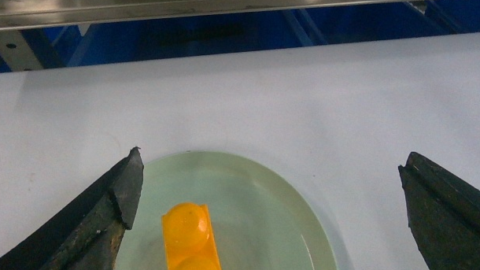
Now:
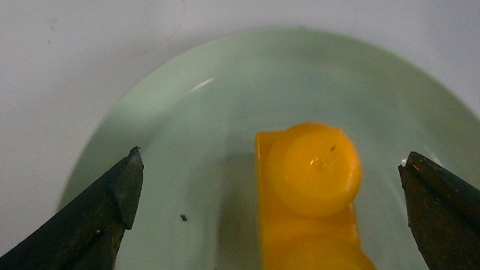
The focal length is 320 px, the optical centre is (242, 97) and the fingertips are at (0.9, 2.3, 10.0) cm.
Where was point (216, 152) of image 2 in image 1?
[146, 237]
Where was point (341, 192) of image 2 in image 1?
[196, 232]
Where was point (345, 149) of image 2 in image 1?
[196, 211]
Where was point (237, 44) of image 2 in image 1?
[153, 167]
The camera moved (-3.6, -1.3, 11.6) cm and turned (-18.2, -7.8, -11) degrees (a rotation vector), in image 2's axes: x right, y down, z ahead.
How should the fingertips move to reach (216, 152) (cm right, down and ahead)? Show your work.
Same point in image 1: (146, 237)
Lens distortion: small
Without the rotation = (146, 237) rotated by (18.2, 7.8, 11) degrees = (184, 111)
Shift in y = 111 - 152 = -41 px
Pixels from centre = 111 - 97 = 14 px
Depth = (focal length * move down - pixels from centre * move ahead) / shift = (320 * (-1.3) - 14 * 11.6) / (-41) = (-416 - 162.4) / (-41) = -578.4 / (-41) = 14.1 cm
Right of the camera = (x - centre x) * depth / focal length = (216 - 242) * 14.1 / 320 = -1.1 cm
Down from the camera = (y - centre y) * depth / focal length = (152 - 97) * 14.1 / 320 = 2.4 cm
From the fingertips = (right, down, depth) - fingertips = (-1.1, 2.4, 14.1) - (0.9, 2.3, 10.0) = (-2.0, 0.1, 4.1) cm
Between the fingers? no
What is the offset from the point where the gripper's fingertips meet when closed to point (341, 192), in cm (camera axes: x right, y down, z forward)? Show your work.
Same point in image 1: (196, 232)
Lens distortion: small
Without the rotation = (196, 232) rotated by (18.2, 7.8, 11) degrees = (228, 117)
Shift in x = 228 - 341 = -113 px
Pixels from centre = 228 - 242 = -14 px
Depth = (focal length * move right - pixels from centre * move ahead) / shift = (320 * (-3.6) - (-14) * 11.6) / (-113) = (-1152 - (-162.4)) / (-113) = -989.6 / (-113) = 8.8 cm
Right of the camera = (x - centre x) * depth / focal length = (341 - 242) * 8.8 / 320 = 2.7 cm
Down from the camera = (y - centre y) * depth / focal length = (192 - 97) * 8.8 / 320 = 2.6 cm
From the fingertips = (right, down, depth) - fingertips = (2.7, 2.6, 8.8) - (0.9, 2.3, 10.0) = (1.8, 0.3, -1.2) cm
Between the fingers? yes
